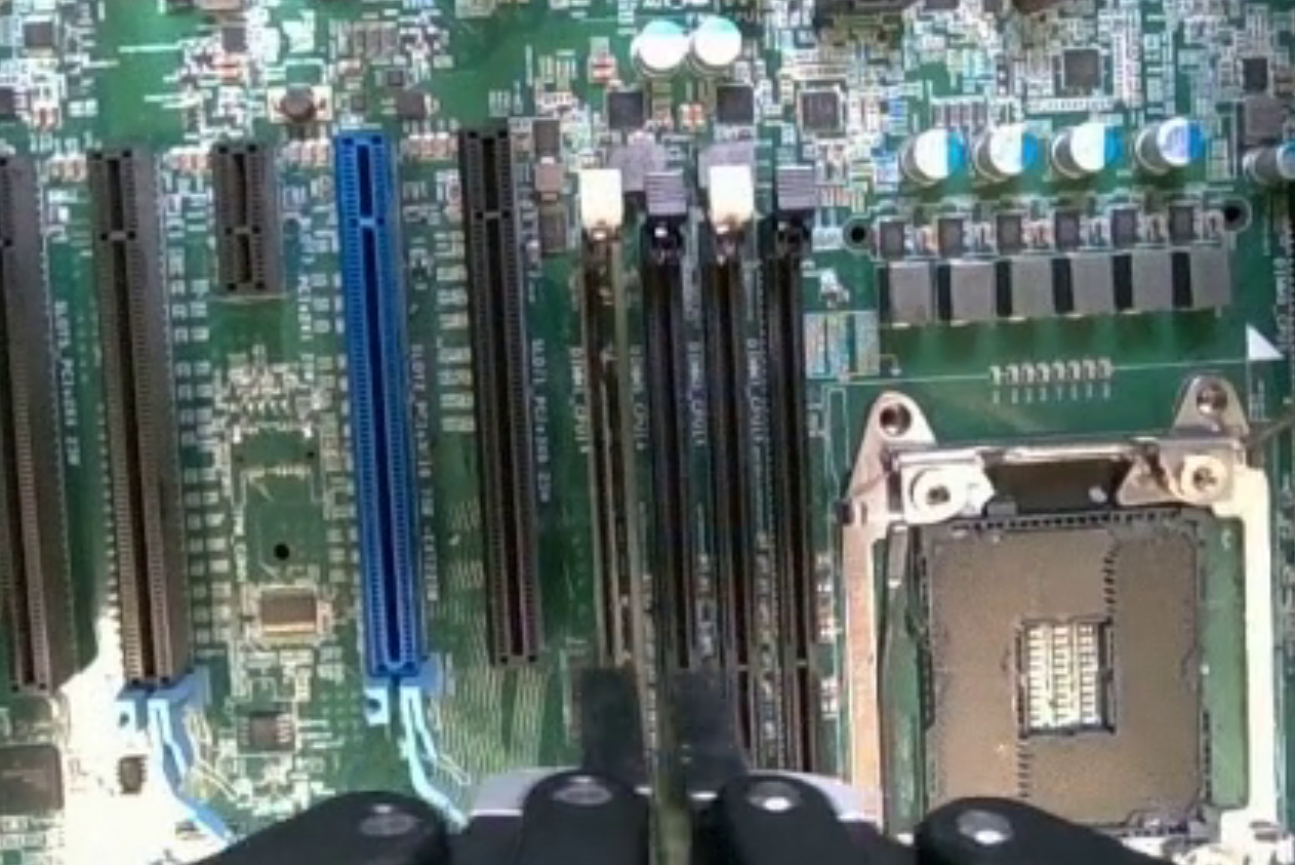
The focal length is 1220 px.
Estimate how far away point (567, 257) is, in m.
0.210
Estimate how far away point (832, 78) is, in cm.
20.9
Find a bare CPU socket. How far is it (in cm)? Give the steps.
Pixel: (1062, 663)
Edge pixels: (930, 672), (1198, 672)
Span in the image = 1198 - 930 = 268 px
Actual span: about 4.8 cm
Depth = focal length * actual span / span in the image = 1220 * 4.8 / 268 = 21.9 cm
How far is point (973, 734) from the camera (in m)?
0.212
